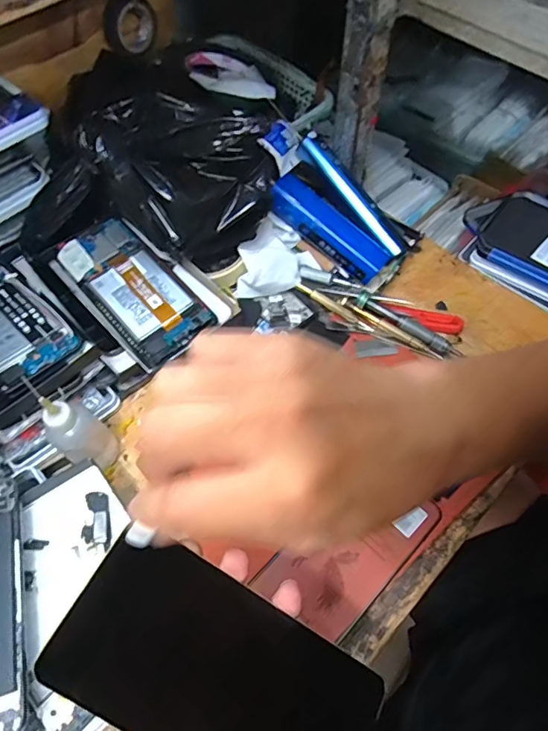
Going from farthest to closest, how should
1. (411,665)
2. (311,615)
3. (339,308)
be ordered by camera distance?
(411,665) → (339,308) → (311,615)

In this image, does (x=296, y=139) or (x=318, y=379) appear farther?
(x=296, y=139)

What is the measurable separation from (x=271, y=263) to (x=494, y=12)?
0.814 feet

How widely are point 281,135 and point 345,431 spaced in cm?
41.2

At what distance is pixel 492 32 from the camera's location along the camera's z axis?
367 mm

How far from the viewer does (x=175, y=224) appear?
0.42 m

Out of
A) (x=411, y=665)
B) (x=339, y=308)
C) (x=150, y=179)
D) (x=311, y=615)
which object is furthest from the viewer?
(x=411, y=665)

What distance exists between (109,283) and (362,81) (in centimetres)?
28.3

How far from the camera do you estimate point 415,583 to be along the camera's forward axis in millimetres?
373

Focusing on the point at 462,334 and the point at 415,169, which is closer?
the point at 462,334

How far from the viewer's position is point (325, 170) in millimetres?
506

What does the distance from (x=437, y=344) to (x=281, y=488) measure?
0.33 meters

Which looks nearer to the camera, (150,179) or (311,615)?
(311,615)

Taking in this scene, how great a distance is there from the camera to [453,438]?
218 millimetres

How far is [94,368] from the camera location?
1.374ft

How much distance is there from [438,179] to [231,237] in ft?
1.31

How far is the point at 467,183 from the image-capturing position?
27.07 inches

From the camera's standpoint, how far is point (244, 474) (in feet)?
0.59

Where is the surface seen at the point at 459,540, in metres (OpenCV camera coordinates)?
(0.141, 0.133, 0.385)

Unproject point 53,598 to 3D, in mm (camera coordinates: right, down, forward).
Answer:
(-145, 153, 333)

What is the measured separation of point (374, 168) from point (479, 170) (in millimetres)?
144

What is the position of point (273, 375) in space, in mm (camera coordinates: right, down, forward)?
(0, 4, 196)

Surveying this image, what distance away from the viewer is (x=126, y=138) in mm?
397
